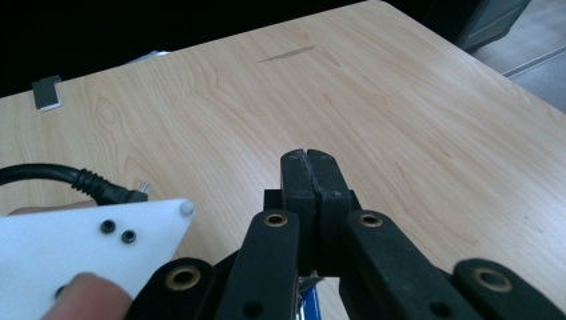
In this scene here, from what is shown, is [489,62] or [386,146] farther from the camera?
[489,62]

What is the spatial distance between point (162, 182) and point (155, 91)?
0.126 meters

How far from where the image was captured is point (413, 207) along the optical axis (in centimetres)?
26.3

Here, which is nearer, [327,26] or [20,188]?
[20,188]

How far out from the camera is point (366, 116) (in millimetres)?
328

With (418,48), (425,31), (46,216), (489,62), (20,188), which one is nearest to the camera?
(46,216)

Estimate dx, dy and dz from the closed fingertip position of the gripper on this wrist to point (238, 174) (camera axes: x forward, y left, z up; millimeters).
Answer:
(159, 50, -7)

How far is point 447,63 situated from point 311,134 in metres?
0.243

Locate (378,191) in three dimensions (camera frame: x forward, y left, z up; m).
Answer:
(0.271, -0.090, -0.030)

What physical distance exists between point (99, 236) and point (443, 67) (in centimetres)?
43.8

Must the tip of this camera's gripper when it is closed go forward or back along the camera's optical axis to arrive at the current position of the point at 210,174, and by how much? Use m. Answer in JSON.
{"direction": "forward", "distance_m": 0.157}

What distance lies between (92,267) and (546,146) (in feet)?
1.388

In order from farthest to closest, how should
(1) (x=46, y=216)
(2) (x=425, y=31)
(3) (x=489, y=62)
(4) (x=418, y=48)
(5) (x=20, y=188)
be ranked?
1. (3) (x=489, y=62)
2. (2) (x=425, y=31)
3. (4) (x=418, y=48)
4. (5) (x=20, y=188)
5. (1) (x=46, y=216)

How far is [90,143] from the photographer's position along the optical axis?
0.926ft

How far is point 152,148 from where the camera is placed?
0.928 ft

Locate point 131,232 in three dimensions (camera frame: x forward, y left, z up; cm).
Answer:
(9.8, 5.1, -2.5)

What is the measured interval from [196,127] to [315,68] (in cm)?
17.2

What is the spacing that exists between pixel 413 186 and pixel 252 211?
0.154m

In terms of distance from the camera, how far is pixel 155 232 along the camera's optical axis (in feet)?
0.341

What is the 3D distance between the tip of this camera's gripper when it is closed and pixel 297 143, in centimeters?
18.9

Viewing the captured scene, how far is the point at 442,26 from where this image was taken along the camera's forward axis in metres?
1.216

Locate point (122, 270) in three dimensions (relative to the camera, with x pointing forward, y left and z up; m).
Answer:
(0.093, 0.052, -0.036)

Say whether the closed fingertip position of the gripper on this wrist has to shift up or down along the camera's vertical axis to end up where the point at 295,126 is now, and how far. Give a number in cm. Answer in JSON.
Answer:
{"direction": "up", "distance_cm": 4.3}

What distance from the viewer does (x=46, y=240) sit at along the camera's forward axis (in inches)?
3.30

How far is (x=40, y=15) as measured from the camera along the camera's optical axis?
1.227 feet

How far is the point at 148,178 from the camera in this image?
0.263 metres
